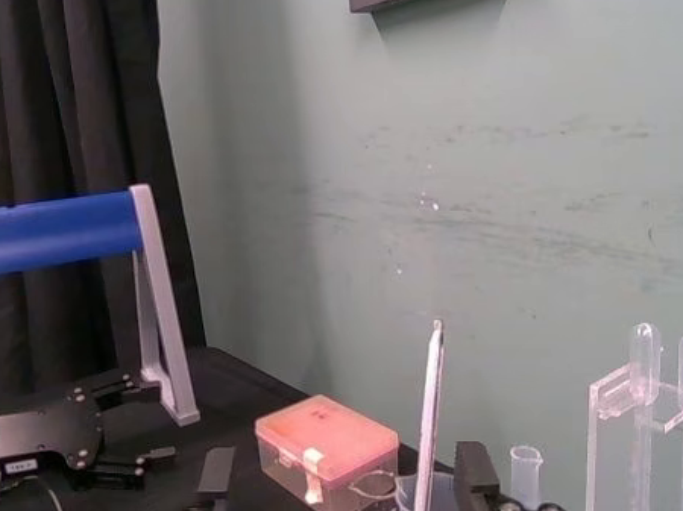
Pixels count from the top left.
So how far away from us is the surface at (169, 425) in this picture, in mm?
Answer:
692 mm
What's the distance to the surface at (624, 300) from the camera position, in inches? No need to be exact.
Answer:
27 in
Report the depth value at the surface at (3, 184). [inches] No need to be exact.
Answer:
44 in
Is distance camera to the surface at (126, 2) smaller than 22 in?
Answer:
no
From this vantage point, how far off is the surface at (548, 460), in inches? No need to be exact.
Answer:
32 in
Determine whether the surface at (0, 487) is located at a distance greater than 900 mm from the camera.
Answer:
no
